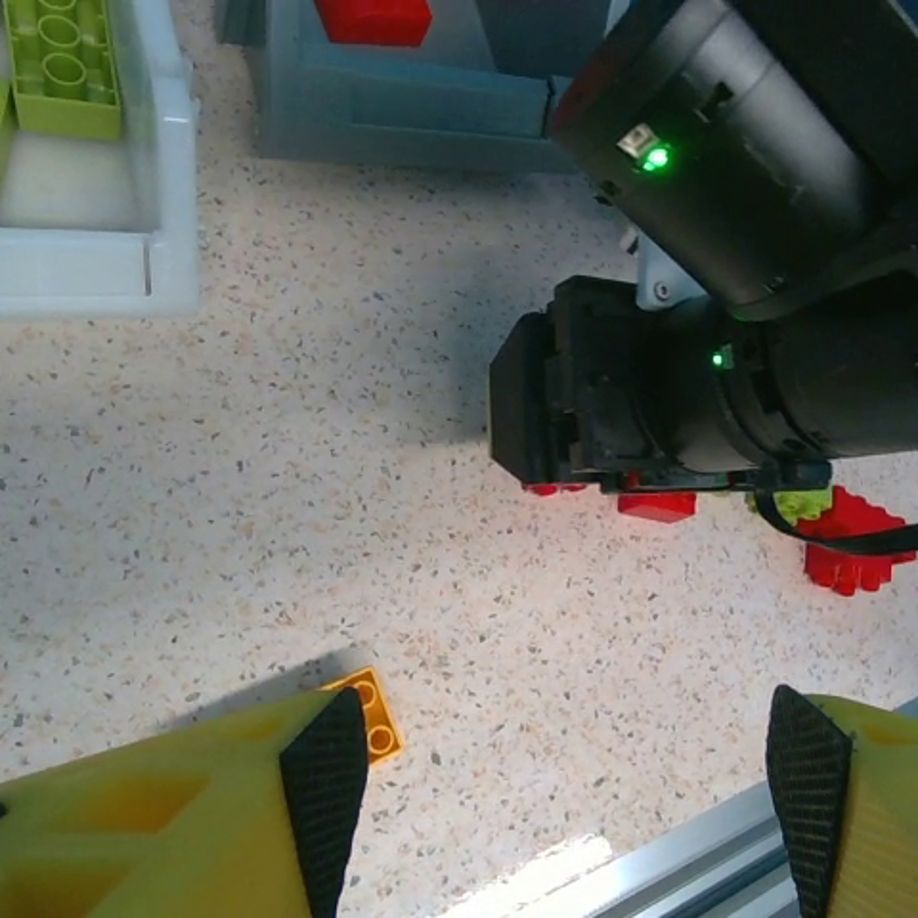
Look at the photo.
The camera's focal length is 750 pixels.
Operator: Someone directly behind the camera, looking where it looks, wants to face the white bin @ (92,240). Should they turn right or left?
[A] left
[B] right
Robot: [A] left
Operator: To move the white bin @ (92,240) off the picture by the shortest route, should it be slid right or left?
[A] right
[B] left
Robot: [B] left
